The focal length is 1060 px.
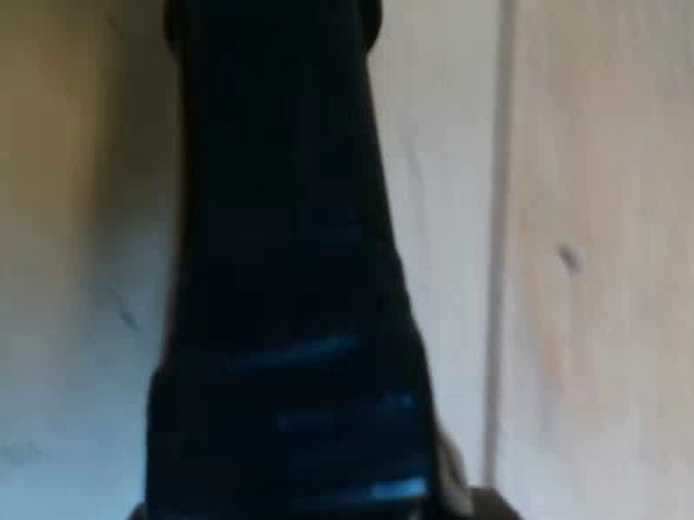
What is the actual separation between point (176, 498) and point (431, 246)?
152mm

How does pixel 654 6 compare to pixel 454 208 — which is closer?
pixel 454 208

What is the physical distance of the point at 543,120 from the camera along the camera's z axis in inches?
10.39

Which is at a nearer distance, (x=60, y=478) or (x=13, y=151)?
(x=60, y=478)

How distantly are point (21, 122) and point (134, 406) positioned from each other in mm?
77

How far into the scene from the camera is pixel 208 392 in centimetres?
10.9

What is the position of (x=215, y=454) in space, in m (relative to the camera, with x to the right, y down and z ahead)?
(-0.013, 0.019, 0.105)

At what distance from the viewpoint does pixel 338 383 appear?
0.355ft

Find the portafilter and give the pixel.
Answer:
(281,250)

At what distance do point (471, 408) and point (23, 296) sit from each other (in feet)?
0.336

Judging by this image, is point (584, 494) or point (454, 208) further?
point (454, 208)

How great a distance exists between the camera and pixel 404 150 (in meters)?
0.258

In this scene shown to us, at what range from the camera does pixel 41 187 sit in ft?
0.811

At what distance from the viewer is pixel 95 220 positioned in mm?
244

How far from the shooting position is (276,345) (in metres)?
0.111

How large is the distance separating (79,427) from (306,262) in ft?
0.407

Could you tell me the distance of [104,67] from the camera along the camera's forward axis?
10.32 inches

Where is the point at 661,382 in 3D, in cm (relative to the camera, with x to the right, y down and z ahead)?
(6.9, 2.7, 23.8)
